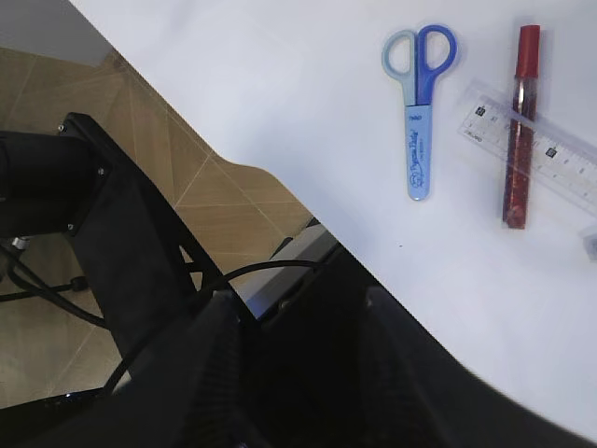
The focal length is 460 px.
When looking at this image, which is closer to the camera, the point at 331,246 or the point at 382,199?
the point at 382,199

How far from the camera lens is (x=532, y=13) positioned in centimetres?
29.7

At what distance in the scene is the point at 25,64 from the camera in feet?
5.841

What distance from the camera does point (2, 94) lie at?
1881 mm

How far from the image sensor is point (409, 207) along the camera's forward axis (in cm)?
34.6

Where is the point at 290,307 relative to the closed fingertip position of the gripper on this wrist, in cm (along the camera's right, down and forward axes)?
(-1.3, 12.1, 54.6)

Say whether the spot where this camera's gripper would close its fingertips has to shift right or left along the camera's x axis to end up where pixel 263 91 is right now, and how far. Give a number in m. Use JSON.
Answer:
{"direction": "left", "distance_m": 0.031}

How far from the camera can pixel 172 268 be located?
47.6 centimetres

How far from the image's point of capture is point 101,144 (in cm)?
46.4

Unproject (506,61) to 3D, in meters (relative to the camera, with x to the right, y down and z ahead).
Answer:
(0.137, -0.097, 0.307)

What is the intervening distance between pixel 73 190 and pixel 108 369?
1.528 meters

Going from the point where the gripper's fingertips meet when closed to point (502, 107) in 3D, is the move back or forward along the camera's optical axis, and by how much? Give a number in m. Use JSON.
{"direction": "forward", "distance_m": 0.175}

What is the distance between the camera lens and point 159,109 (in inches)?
57.16

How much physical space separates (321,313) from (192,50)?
41.4 cm

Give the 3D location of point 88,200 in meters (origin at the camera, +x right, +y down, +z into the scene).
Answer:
(-0.211, -0.007, 0.458)

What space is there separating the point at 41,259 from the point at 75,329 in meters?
0.324

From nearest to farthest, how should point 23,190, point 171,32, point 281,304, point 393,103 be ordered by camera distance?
point 393,103 → point 23,190 → point 171,32 → point 281,304

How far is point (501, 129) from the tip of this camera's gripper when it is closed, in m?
0.233

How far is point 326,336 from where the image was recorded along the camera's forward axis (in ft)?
2.129

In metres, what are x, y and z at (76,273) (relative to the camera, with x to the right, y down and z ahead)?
(-0.866, 0.257, 1.780)

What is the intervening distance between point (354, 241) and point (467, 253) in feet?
0.285

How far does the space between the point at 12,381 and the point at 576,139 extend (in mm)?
2493

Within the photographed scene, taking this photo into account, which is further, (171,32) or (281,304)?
(281,304)

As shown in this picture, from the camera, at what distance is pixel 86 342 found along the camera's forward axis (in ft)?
5.884

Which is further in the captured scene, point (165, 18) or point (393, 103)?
point (165, 18)

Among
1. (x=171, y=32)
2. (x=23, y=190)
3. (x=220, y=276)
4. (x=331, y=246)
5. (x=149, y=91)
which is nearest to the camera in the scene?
(x=23, y=190)

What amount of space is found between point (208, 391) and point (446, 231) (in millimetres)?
278
